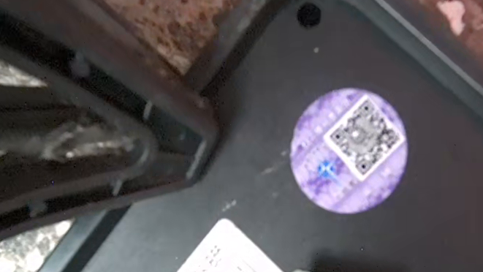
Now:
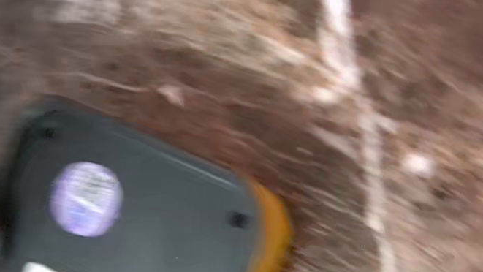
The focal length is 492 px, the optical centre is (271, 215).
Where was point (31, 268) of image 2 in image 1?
[223, 226]
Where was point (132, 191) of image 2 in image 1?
[427, 168]
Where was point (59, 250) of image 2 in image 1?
[273, 211]
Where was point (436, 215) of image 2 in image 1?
out of view
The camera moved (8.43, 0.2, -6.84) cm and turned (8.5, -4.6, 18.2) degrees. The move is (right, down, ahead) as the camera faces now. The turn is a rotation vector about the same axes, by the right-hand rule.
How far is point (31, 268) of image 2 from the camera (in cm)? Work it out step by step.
Same point in image 1: (223, 226)
Lens distortion: small
Without the rotation = (223, 226) rotated by (-8.5, 4.6, -18.2) degrees = (279, 307)
Shift in x = 279 − 31 = 248 px
Pixels from centre = 279 − 271 = 8 px
Depth = (focal length × move right − pixels from centre × move ahead) ÷ shift = (492 × 8.43 − 8 × (-6.84)) ÷ 248 = (4147.56 − (-54.72)) ÷ 248 = 4202.28 ÷ 248 = 16.9 cm
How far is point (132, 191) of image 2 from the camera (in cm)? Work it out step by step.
Same point in image 1: (427, 168)
Lens distortion: small
Without the rotation = (427, 168) rotated by (-8.5, 4.6, -18.2) degrees = (458, 186)
Shift in x = 458 − 132 = 326 px
Pixels from centre = 458 − 271 = 187 px
Depth = (focal length × move right − pixels from centre × move ahead) ÷ shift = (492 × 8.43 − 187 × (-6.84)) ÷ 326 = (4147.56 − (-1279.08)) ÷ 326 = 5426.64 ÷ 326 = 16.6 cm
